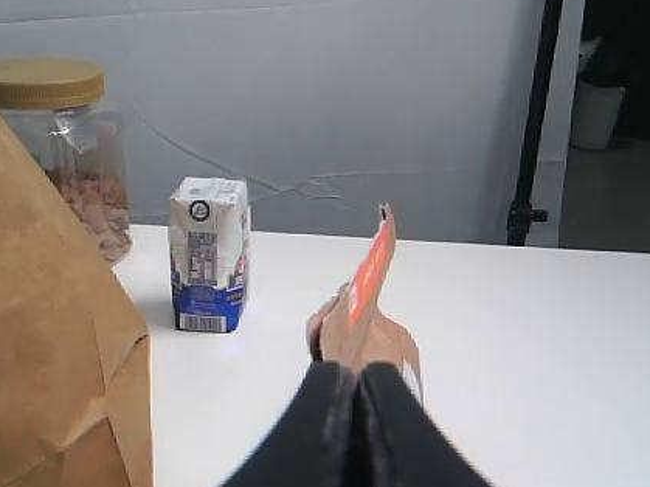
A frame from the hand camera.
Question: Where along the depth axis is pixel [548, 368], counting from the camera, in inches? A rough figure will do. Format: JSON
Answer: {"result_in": 20}

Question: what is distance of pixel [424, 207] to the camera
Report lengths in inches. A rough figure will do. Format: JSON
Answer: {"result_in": 40}

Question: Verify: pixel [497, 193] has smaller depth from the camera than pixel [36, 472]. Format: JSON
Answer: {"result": false}

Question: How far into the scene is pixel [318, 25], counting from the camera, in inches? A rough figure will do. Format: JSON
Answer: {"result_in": 35}

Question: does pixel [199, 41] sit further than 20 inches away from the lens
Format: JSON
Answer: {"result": true}

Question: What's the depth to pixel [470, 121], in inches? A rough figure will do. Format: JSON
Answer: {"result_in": 38}

